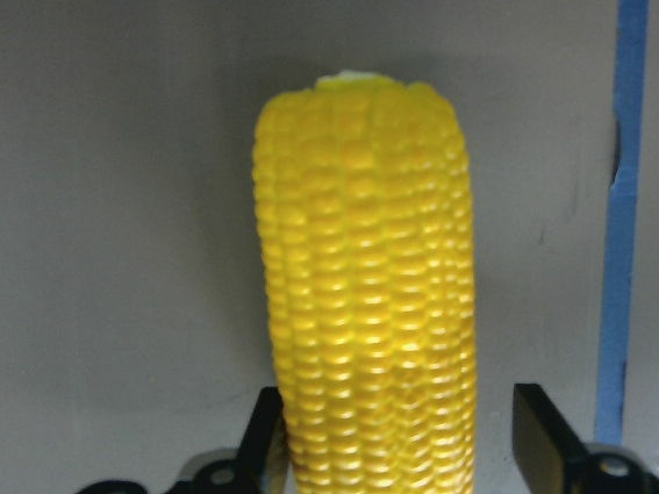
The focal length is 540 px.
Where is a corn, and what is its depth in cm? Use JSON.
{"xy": [362, 178], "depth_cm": 10.9}
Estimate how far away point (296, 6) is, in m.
0.143
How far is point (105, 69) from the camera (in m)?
0.138
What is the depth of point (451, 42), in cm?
15.1
